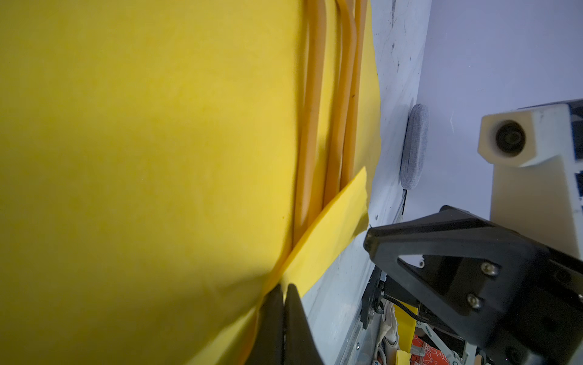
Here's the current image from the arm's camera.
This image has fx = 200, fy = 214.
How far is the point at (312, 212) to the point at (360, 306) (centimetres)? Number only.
25.4
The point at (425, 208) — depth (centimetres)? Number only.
59.0
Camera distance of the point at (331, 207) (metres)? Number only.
0.107
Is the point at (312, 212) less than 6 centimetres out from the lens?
no
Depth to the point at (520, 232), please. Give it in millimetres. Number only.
139
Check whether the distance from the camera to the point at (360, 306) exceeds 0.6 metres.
no
